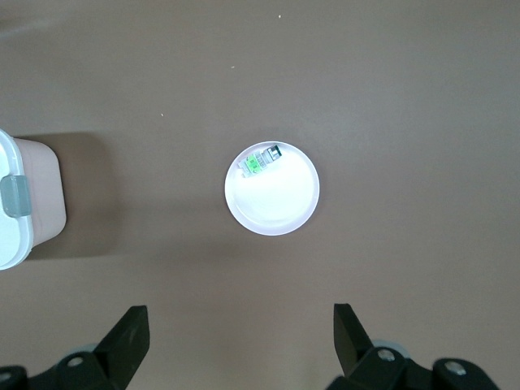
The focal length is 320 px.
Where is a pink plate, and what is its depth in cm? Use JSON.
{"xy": [272, 188], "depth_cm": 62.9}
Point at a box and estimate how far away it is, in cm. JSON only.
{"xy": [24, 203], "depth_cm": 49.5}
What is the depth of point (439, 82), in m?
0.598
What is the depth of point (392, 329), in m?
0.658
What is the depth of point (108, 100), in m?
0.620
